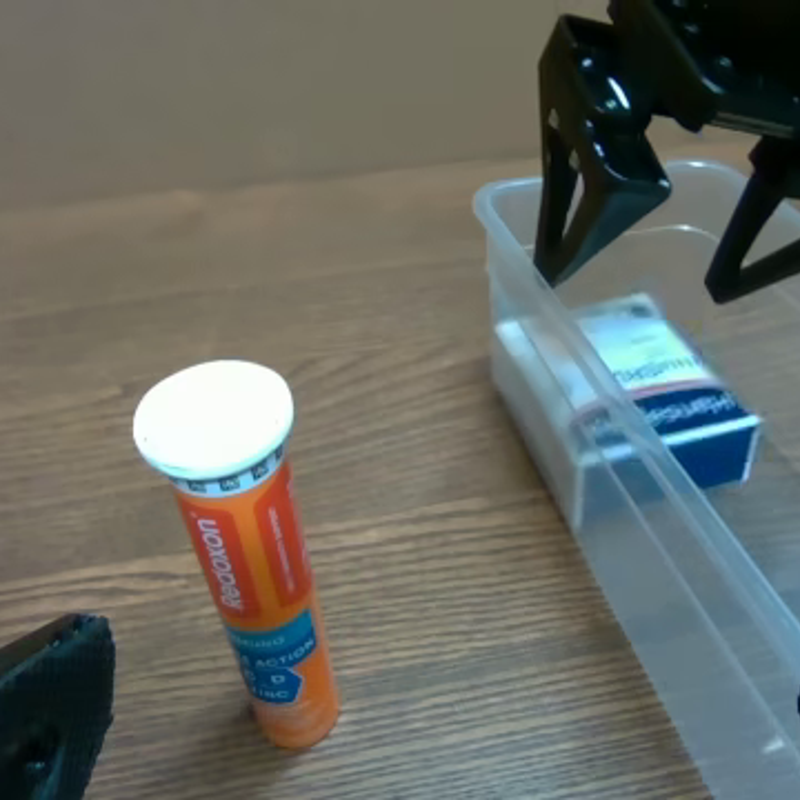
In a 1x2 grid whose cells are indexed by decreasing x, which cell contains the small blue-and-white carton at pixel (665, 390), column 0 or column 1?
column 0
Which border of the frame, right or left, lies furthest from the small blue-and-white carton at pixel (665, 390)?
left
